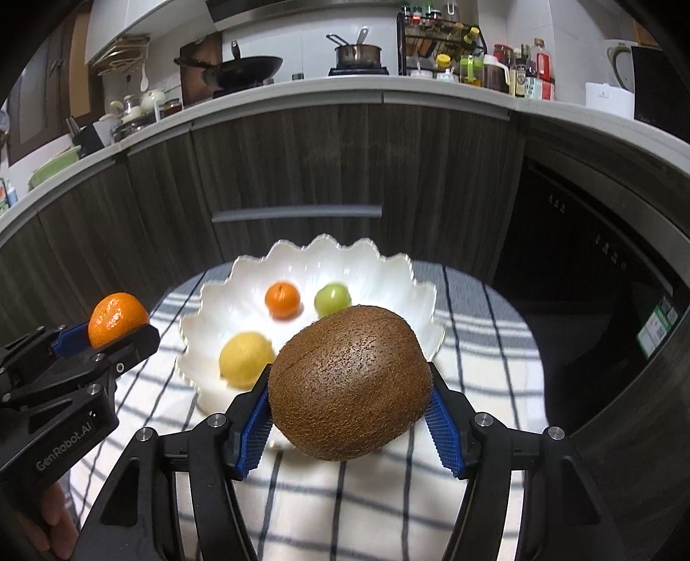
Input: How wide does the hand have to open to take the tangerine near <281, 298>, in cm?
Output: 4.4 cm.
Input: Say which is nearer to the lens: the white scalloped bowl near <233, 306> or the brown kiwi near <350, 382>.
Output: The brown kiwi.
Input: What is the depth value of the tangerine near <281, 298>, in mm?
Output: 325 mm.
